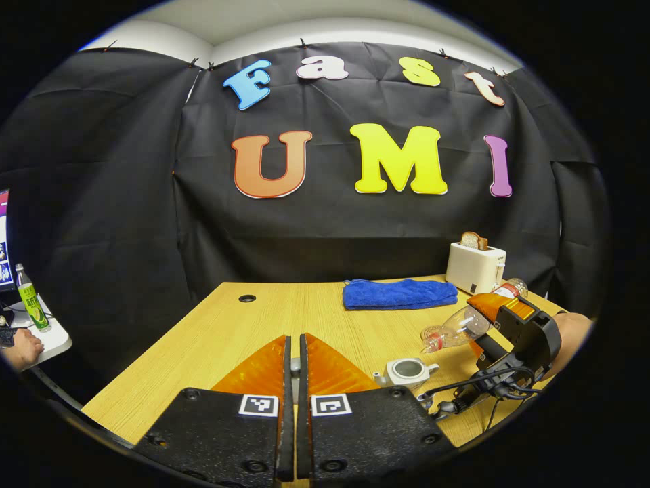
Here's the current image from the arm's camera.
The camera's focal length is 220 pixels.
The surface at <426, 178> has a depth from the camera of 68.6 cm.
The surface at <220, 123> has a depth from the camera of 69.4 cm.
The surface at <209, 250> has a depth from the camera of 75.1 cm.
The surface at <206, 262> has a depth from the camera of 75.2 cm.
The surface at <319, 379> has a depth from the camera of 8.6 cm.
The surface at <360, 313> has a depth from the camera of 52.3 cm.
